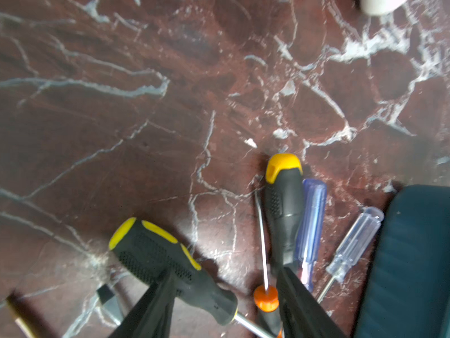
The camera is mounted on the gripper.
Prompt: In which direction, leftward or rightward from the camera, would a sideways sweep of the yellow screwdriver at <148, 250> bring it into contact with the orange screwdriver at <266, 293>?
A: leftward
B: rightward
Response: B

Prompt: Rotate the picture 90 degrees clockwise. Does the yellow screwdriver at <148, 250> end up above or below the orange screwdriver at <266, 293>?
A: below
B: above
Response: B

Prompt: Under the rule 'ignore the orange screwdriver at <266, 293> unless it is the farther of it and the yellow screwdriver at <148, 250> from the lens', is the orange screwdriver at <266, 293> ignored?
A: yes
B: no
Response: B

